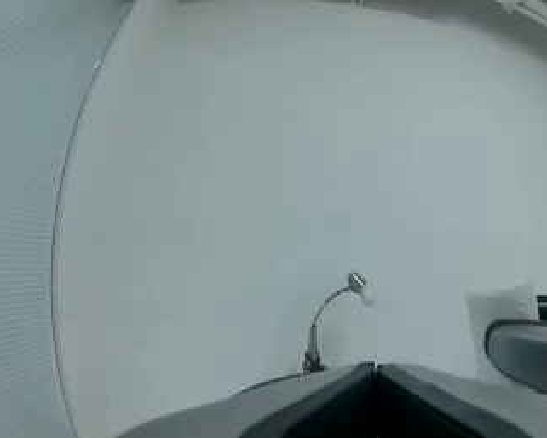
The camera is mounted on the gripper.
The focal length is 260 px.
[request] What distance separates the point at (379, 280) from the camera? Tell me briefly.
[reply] About 105.5 cm.
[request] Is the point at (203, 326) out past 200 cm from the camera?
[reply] No.
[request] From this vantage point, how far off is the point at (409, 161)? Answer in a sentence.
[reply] The depth is 112.2 cm.
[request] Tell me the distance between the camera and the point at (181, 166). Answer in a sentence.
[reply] I'd estimate 129.5 cm.
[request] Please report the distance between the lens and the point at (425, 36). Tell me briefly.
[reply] Approximately 124.3 cm.
